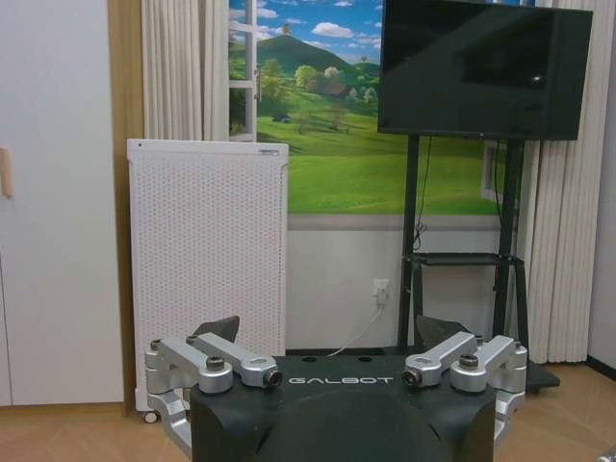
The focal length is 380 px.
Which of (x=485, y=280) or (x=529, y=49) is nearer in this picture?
(x=529, y=49)

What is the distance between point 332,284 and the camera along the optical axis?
6.548 ft

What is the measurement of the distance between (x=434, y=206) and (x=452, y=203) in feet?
0.328

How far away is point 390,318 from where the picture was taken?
2048 millimetres

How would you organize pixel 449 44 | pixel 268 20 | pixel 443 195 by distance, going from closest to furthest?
1. pixel 449 44
2. pixel 268 20
3. pixel 443 195

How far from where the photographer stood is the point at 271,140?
1868 millimetres

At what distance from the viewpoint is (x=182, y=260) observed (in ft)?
4.527

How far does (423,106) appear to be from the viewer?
64.84 inches

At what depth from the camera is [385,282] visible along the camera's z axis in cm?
201.1

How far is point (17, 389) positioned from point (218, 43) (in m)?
1.600

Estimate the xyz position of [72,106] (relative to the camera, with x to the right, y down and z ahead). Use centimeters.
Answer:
(-81.9, -45.5, 130.8)

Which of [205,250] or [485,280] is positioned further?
[485,280]

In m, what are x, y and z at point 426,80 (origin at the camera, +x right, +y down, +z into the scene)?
(0.508, -0.677, 1.628)

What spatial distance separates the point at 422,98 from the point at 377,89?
281 millimetres

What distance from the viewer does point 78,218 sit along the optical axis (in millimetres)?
1356

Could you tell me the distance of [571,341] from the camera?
197.9 centimetres

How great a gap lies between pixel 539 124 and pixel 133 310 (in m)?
1.934

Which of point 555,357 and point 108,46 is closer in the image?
point 108,46

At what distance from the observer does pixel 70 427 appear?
4.661 feet

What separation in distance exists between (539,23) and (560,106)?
0.373 meters

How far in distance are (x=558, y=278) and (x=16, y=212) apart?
241.2 cm

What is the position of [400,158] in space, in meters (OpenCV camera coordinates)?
(0.468, -0.403, 1.935)

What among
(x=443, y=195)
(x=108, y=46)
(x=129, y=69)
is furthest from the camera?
(x=443, y=195)
